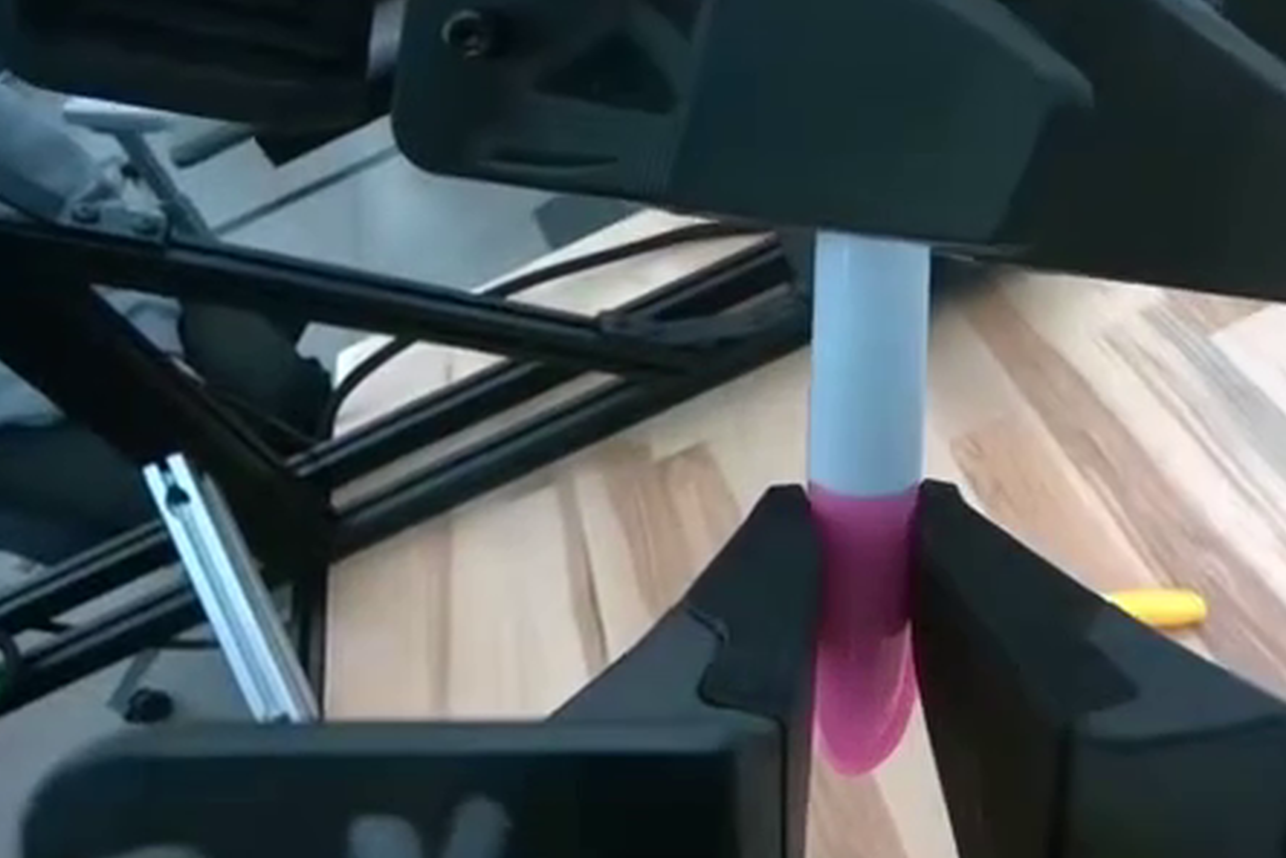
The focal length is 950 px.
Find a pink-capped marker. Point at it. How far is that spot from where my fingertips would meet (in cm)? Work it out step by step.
Where the fingertips would meet: at (858, 516), depth ≈ 10.9 cm
Pink-capped marker: at (870, 331), depth ≈ 9.4 cm
Forward = object depth - fingertip depth = 9.4 - 10.9 = -1.5 cm
Right of the fingertips ≈ 0.0 cm
Down from the fingertips ≈ -2.1 cm
Total distance = √(forward² + right² + down²) = √((-1.5)² + 0.0² + (-2.1)²) = 2.6 cm
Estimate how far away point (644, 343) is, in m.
0.479
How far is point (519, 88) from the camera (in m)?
0.103
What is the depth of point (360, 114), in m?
0.123
